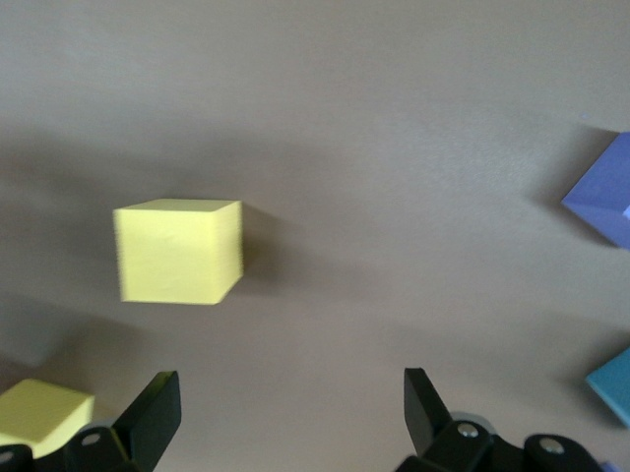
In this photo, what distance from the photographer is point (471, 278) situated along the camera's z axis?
0.286 m

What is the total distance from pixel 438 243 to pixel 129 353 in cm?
26.8

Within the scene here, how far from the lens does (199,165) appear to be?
28.6cm

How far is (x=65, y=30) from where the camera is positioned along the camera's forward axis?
27.4 cm

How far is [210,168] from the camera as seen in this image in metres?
0.286

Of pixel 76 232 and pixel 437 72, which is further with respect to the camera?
pixel 76 232

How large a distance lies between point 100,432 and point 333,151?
0.219m

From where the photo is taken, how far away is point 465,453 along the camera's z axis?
94mm

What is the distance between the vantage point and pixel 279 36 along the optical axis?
26.4 cm

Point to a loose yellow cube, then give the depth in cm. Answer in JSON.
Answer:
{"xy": [178, 252], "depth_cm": 24.0}

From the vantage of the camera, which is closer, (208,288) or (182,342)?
(208,288)

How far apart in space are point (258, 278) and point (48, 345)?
0.630 ft

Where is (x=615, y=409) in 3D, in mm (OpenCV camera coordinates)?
(210, 121, 266)

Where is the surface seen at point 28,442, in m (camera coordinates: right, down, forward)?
(-0.202, 0.144, 0.265)

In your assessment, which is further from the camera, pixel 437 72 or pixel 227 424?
pixel 227 424

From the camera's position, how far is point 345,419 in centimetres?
31.8

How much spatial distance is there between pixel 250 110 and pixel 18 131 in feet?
0.599

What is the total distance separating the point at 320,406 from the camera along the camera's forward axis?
31.7 cm
